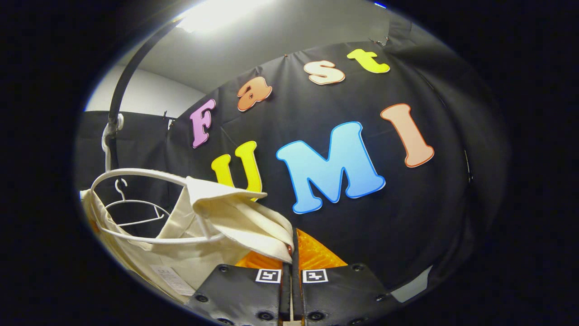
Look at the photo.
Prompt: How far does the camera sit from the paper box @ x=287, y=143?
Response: I don't see any paper box in this image.

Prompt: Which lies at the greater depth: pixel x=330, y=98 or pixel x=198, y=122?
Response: Checking pixel x=330, y=98 against pixel x=198, y=122, the farther from the camera turns out to be pixel x=198, y=122.

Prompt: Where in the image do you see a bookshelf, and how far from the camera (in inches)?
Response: This photo doesn't show any bookshelf.

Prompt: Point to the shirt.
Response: x=216, y=226

